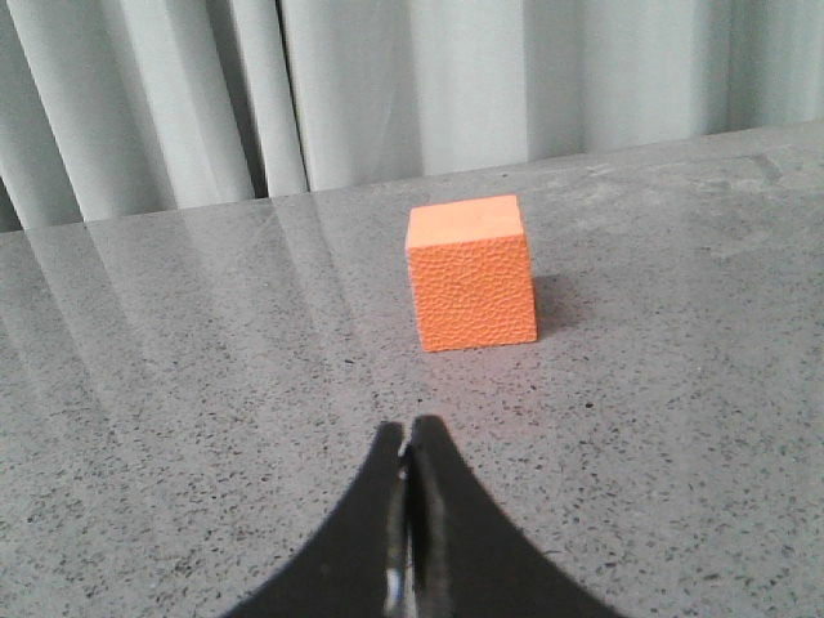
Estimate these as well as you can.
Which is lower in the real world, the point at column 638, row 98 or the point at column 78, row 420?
The point at column 78, row 420
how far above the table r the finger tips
Approx. 8.9cm
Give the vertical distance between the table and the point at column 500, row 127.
Approx. 3.8cm
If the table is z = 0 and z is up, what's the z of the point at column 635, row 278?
Approx. 0.0cm
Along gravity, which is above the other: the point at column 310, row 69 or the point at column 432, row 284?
The point at column 310, row 69
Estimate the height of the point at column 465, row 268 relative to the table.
Approx. 4.5cm
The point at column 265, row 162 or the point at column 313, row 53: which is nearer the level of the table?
The point at column 265, row 162
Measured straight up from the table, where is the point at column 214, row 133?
Approx. 7.4cm
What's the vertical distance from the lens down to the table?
Approx. 16.7cm
